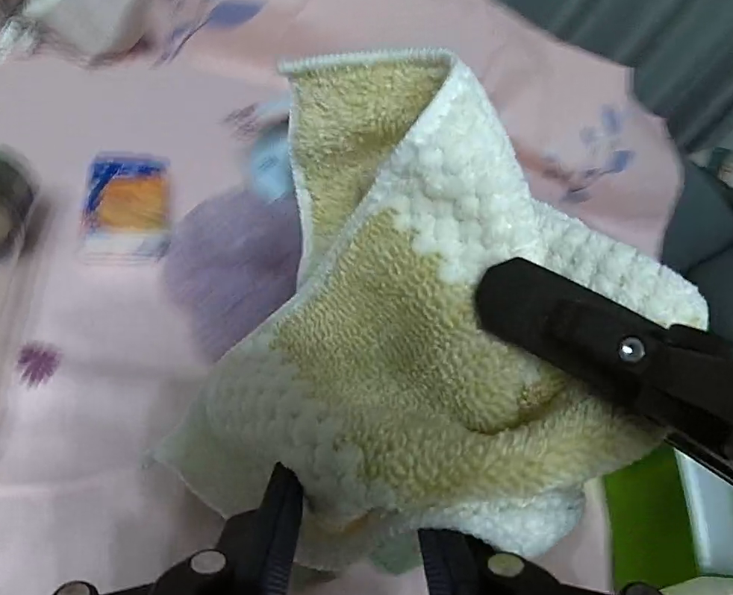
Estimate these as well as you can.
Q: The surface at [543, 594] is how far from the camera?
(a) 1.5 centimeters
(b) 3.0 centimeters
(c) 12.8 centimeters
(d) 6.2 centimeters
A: (d) 6.2 centimeters
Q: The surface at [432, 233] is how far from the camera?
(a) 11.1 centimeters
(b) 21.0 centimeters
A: (a) 11.1 centimeters
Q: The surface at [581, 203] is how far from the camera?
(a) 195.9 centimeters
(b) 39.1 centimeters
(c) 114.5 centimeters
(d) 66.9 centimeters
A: (d) 66.9 centimeters
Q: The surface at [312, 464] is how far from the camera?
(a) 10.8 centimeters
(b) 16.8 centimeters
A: (a) 10.8 centimeters
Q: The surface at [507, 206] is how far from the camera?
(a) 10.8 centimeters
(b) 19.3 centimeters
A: (a) 10.8 centimeters
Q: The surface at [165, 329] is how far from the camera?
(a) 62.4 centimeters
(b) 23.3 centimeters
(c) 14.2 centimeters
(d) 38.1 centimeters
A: (b) 23.3 centimeters
